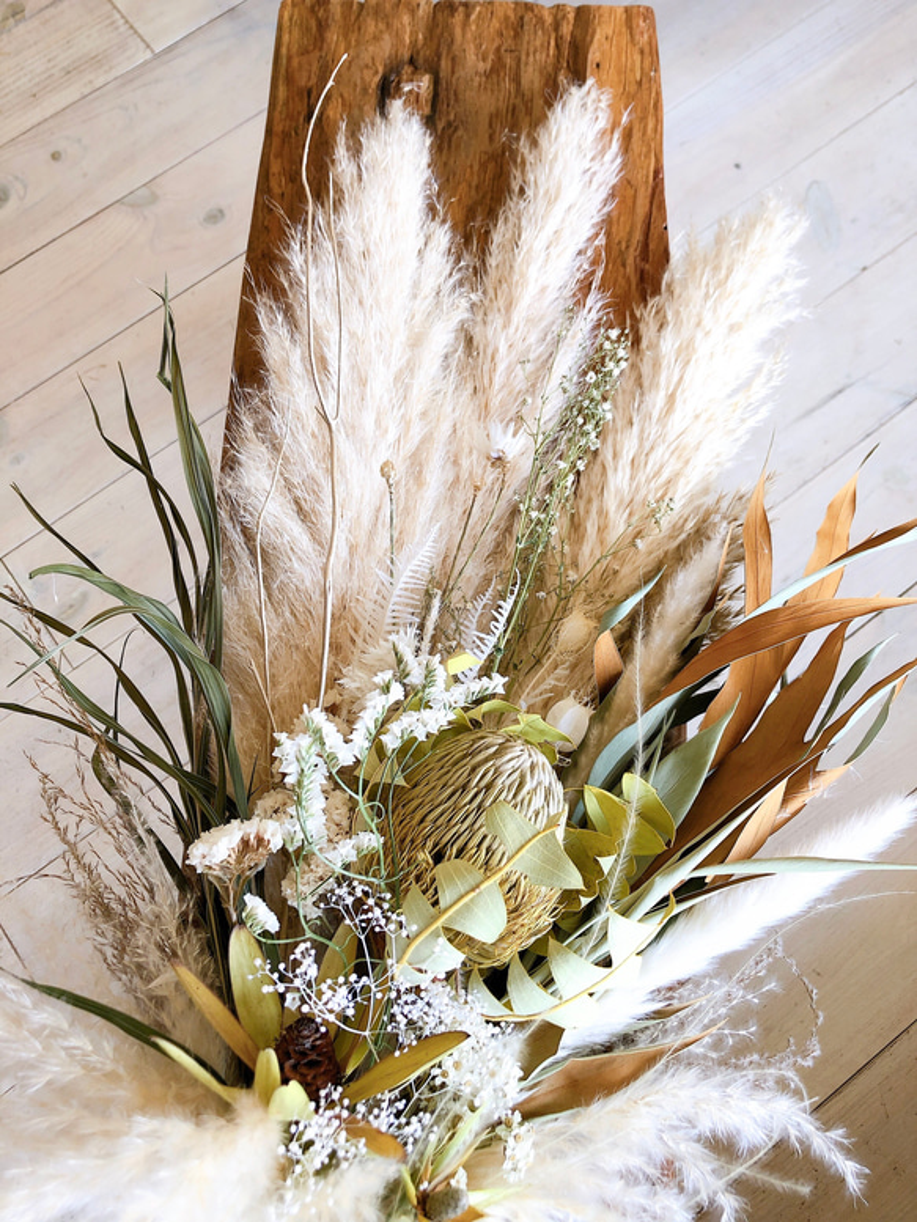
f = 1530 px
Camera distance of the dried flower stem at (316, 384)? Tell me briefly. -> 0.669 m.
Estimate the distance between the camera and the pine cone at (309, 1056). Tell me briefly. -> Approximately 0.648 m.
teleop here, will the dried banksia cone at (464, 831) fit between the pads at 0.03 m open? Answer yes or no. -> No.
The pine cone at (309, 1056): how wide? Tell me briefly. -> Looks like 0.024 m.
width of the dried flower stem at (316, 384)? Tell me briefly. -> It measures about 0.013 m.
